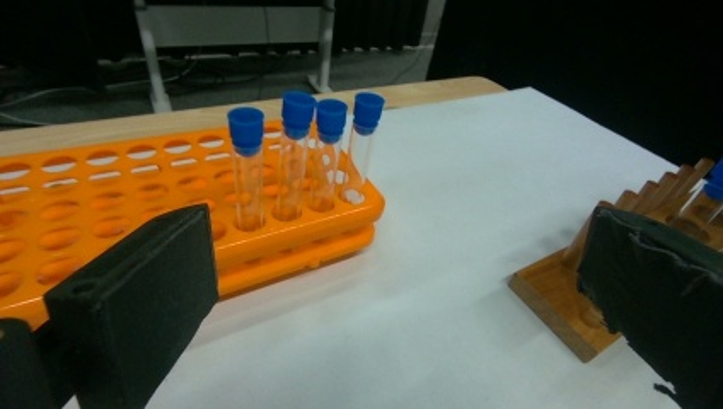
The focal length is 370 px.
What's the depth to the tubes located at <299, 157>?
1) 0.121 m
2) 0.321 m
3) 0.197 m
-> 3
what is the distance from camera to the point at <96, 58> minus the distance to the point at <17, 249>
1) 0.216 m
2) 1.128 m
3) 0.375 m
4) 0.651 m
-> 2
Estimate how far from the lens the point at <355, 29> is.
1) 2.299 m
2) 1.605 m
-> 1
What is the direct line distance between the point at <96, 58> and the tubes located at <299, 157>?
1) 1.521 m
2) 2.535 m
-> 1
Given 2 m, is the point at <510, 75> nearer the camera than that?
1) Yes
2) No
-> 1
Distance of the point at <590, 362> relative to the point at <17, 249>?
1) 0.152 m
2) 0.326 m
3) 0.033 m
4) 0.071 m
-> 2
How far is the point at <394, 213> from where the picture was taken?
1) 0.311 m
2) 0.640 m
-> 1
